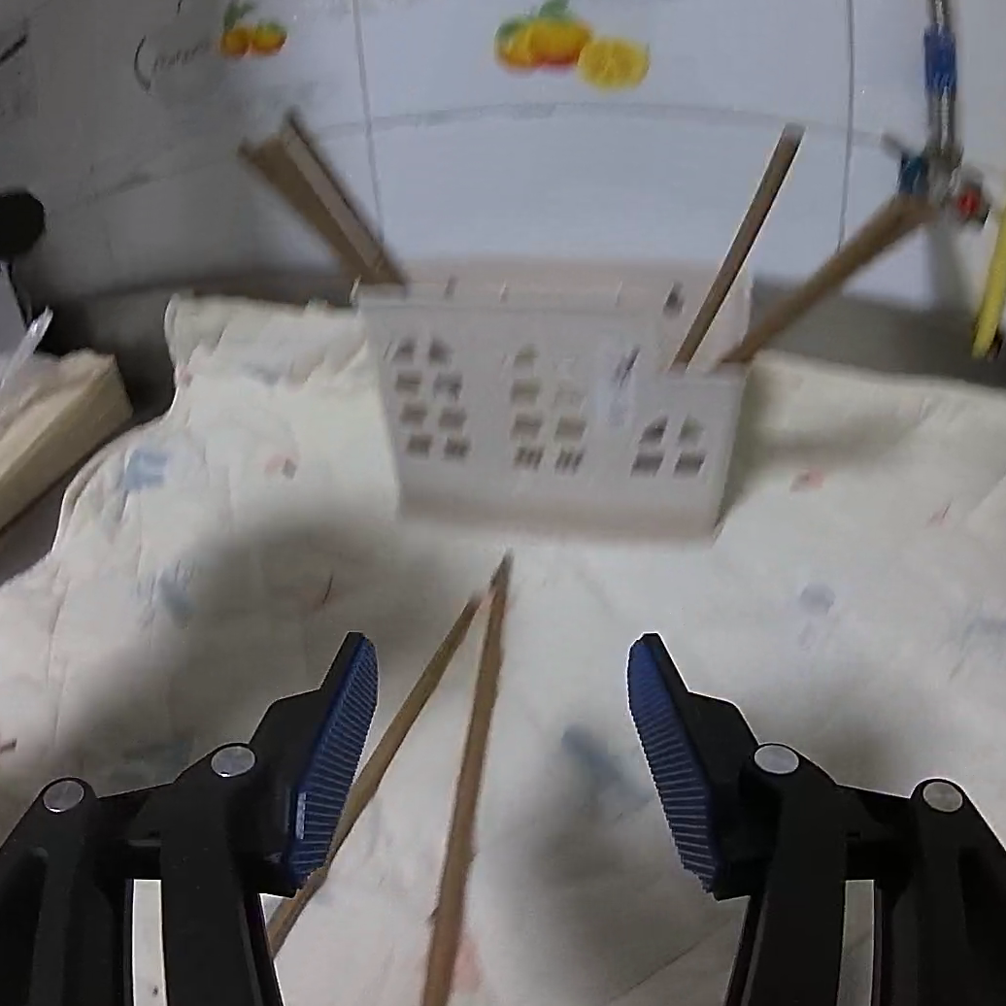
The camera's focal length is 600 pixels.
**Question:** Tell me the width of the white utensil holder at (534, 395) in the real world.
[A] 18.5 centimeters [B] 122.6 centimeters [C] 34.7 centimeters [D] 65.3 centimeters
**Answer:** [A] 18.5 centimeters

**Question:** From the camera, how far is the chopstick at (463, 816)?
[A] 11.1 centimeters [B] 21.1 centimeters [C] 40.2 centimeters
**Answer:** [B] 21.1 centimeters

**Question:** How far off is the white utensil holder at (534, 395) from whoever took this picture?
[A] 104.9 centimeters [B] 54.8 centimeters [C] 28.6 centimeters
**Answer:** [C] 28.6 centimeters

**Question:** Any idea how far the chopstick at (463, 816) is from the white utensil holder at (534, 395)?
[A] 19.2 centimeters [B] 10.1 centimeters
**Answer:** [A] 19.2 centimeters

